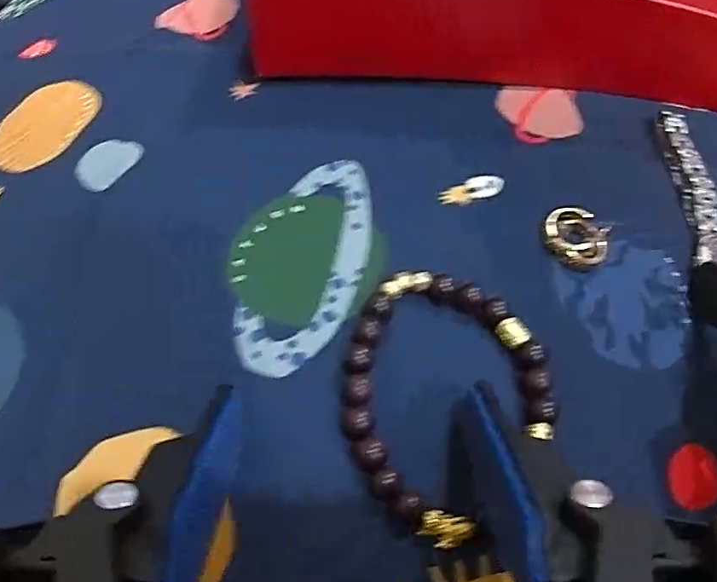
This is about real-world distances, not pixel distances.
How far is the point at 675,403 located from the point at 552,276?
0.179ft

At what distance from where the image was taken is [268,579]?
0.105 m

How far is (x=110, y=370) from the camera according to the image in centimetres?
12.9

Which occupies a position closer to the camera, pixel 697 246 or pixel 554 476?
pixel 554 476

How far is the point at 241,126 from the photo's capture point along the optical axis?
179mm

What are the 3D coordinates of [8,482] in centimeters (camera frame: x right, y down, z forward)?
(-9.2, 5.2, 10.9)

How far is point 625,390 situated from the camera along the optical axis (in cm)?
13.3

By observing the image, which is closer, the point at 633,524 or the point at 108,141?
the point at 633,524

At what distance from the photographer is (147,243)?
0.151 meters

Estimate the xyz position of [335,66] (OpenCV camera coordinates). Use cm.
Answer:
(-0.9, -8.5, 18.6)

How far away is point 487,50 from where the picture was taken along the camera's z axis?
17.9 centimetres

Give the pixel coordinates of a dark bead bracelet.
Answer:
(365, 385)

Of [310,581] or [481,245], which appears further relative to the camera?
[481,245]

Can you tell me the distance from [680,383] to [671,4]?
0.140 metres

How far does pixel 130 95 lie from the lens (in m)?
0.189

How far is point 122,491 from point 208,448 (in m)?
0.021

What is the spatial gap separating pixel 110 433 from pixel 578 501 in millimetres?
109

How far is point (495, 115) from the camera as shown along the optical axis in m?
0.186
